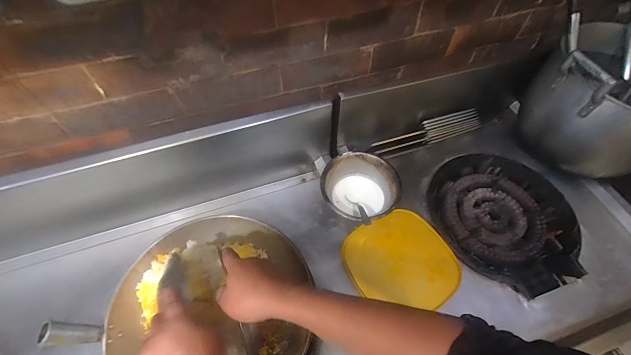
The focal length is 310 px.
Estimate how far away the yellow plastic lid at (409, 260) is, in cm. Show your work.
Edges: (342, 260), (458, 260)
Actual span ≈ 24.4 cm
Span in pixels = 458 - 342 = 116 px
Distance = focal length * actual span / span in pixels = 310 * 24.4 / 116 = 65.2 cm
